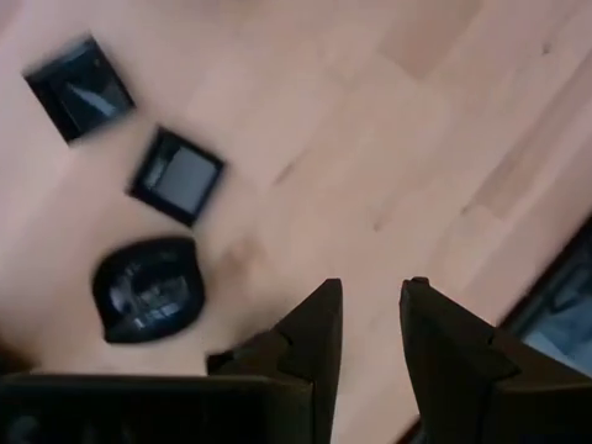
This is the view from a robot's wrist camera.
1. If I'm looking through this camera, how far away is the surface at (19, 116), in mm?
The surface at (19, 116) sits about 331 mm away.
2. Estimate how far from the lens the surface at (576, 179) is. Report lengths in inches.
That's 13.2 in.
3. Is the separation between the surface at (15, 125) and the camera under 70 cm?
Yes
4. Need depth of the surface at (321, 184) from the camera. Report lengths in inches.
Somewhere near 13.3 in.
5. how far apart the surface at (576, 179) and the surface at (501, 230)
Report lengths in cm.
Around 8.0 cm.
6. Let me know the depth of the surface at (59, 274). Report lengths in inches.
Maybe 13.7 in.
